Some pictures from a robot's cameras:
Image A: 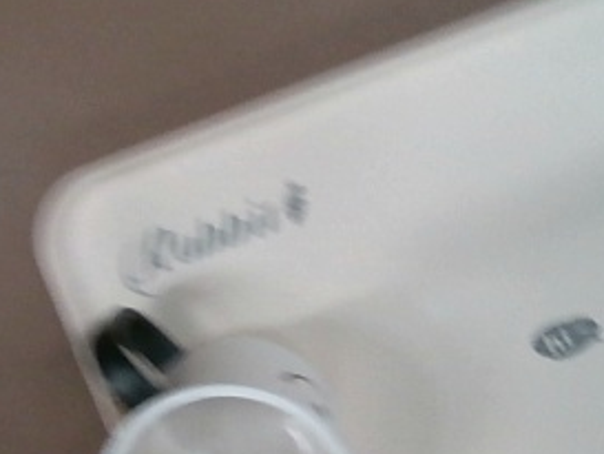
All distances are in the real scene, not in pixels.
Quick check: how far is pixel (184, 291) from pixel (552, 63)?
18.0 centimetres.
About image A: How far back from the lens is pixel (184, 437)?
37.7 centimetres.
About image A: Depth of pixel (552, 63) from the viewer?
36.9 centimetres.
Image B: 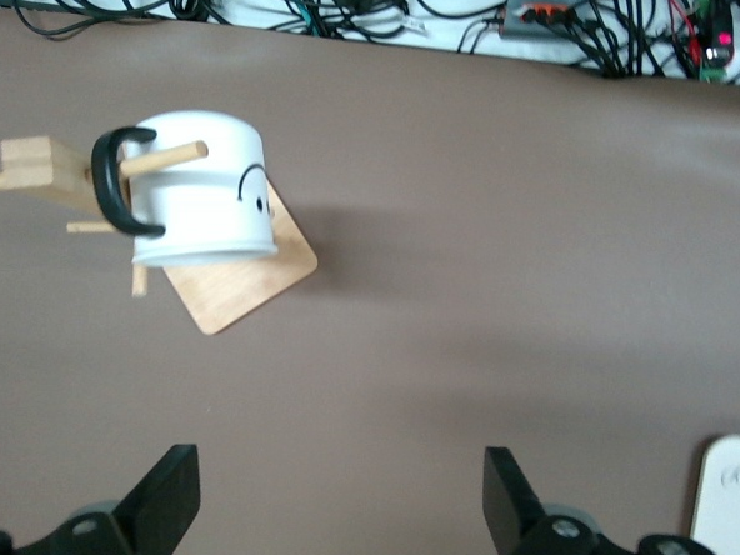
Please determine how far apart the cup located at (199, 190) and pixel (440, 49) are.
42.9 centimetres.
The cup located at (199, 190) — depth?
29.3 centimetres.
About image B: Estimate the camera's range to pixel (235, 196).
30.4 centimetres.
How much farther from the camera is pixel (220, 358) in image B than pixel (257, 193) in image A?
20.2 centimetres.
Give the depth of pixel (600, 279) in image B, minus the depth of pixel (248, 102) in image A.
20.3 centimetres.
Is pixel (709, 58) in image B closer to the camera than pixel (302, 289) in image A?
No.
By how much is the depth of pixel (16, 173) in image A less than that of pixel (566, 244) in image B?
20.4 centimetres.
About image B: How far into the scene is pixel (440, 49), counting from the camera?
60.2 centimetres.
